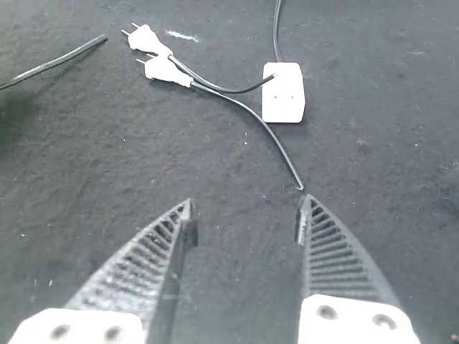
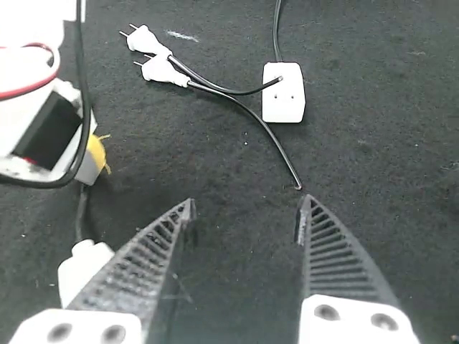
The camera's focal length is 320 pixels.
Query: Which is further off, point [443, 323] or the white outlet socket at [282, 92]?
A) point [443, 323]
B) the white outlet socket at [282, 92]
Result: B
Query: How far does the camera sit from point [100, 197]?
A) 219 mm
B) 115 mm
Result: A
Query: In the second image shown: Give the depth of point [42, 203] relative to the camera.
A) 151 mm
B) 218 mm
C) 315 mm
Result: B
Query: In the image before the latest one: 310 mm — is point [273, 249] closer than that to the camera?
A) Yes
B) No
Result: A
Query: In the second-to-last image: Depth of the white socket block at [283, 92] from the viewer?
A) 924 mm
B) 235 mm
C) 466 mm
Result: B
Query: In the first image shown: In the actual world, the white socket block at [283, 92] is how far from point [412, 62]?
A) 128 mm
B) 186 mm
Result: A
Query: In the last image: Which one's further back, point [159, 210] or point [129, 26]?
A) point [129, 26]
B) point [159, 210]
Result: A
